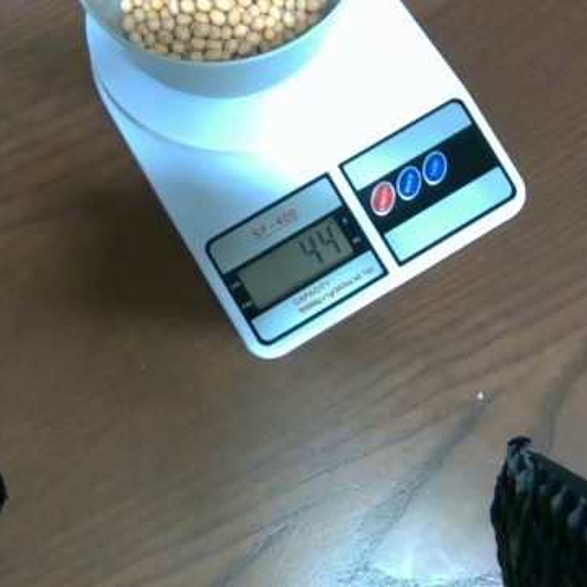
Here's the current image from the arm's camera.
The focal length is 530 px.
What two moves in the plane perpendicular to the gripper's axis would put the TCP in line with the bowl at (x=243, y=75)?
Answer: The alignment correction needed for the bowl at (x=243, y=75) in the gripper's frame is 0.002 metres left and 0.058 metres up.
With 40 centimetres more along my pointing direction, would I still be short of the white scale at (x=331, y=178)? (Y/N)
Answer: N
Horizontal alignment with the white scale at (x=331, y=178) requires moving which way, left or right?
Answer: Relative to the end effector, the white scale at (x=331, y=178) falls on the right.
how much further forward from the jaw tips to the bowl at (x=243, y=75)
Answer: The approach depth from the fingertips to the bowl at (x=243, y=75) is about 0.151 metres.
